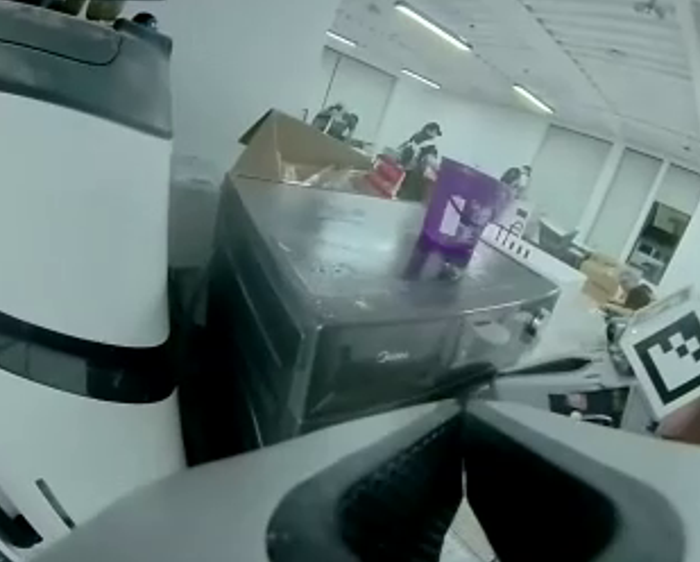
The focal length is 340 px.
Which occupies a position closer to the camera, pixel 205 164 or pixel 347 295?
pixel 347 295

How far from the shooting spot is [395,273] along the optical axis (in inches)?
20.67

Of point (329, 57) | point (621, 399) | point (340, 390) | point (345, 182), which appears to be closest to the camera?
point (621, 399)

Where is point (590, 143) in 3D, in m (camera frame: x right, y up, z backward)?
(3.314, 1.928, -3.746)

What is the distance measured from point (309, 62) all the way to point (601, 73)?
360.5cm

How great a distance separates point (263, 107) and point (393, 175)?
834 millimetres

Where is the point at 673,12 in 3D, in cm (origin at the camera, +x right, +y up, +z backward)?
(210.0, 185.6, -119.0)

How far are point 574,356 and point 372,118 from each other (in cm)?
549.5

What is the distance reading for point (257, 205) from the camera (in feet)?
2.040

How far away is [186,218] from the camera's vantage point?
117.3cm

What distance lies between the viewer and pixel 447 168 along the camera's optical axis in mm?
682

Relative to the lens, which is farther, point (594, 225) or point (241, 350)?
point (594, 225)

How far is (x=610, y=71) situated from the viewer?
8.544 ft

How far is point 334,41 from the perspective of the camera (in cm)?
495.0

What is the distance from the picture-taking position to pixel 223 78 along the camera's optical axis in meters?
1.334

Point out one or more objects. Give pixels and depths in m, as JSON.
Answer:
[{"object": "purple bucket", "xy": [456, 214], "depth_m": 0.680}]

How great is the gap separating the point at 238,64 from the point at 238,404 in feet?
4.461

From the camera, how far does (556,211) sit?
4.153 meters
